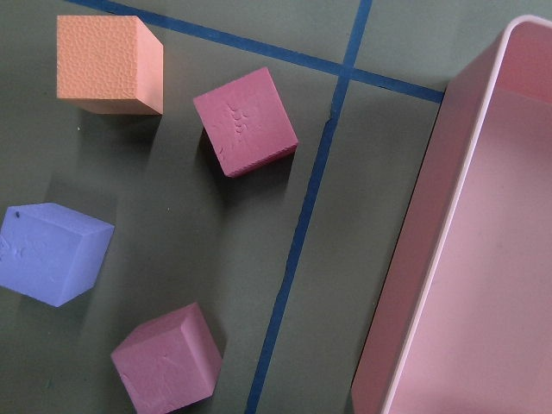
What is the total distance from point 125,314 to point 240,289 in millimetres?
107

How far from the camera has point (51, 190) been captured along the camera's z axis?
35.6cm

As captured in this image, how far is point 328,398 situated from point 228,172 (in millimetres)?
227

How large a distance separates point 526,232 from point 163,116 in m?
0.337

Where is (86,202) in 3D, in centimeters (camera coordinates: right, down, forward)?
(-17.0, -0.3, 35.6)

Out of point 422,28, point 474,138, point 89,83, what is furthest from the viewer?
point 422,28

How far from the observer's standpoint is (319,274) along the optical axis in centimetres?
35.8

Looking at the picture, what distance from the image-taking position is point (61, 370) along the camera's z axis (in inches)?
14.38

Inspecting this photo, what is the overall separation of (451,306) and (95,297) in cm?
32.1

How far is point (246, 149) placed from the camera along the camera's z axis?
11.62 inches

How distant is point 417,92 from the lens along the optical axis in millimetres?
348

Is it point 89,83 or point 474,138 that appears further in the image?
point 89,83

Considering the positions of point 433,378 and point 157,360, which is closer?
point 157,360

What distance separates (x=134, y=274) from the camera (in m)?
0.360

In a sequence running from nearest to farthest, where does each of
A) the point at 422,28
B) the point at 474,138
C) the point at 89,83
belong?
the point at 474,138 < the point at 89,83 < the point at 422,28

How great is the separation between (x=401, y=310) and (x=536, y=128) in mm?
207

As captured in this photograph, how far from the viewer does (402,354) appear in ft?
0.847

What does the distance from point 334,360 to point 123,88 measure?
28.8 centimetres

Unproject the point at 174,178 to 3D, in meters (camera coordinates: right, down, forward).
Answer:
(-0.091, -0.025, 0.354)

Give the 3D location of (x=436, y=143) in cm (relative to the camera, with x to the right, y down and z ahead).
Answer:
(12.9, -5.0, 32.1)

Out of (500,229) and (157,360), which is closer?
(157,360)

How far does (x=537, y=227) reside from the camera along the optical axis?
35.2cm

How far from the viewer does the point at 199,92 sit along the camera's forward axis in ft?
1.149
